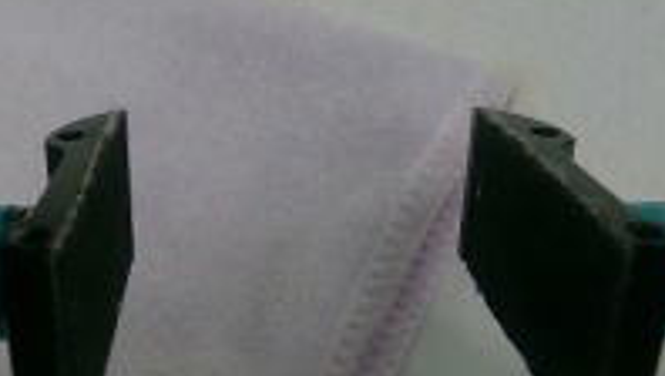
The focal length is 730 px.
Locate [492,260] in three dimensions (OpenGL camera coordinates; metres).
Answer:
(0.020, -0.009, -0.097)

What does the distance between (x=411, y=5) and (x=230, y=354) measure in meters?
0.085

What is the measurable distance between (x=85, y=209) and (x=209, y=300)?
0.178 ft

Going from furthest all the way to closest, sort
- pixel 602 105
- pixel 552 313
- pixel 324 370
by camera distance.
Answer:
pixel 602 105 > pixel 324 370 > pixel 552 313

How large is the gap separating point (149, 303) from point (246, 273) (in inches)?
0.72

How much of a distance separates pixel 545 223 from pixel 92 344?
52 millimetres

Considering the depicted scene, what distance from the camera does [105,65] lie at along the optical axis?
15.6 cm

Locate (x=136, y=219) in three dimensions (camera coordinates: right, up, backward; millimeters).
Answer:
(-38, -6, -137)

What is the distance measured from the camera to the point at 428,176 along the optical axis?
0.456 ft

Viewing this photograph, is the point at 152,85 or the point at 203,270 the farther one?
the point at 152,85

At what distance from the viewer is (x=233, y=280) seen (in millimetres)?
130

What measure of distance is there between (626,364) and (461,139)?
2.85 inches

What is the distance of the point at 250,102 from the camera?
0.150 meters

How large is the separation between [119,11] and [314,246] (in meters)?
0.076

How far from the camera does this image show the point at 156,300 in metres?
0.128

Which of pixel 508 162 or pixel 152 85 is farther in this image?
pixel 152 85

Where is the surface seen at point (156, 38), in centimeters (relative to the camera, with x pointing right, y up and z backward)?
(-4.0, 3.4, -15.9)

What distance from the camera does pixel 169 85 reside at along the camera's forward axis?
0.153 metres

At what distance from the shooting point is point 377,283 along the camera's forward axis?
12.9 centimetres

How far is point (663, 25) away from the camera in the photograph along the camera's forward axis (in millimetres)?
157

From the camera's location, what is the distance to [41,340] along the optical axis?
0.227 ft

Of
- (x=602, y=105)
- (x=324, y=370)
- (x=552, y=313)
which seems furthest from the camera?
(x=602, y=105)
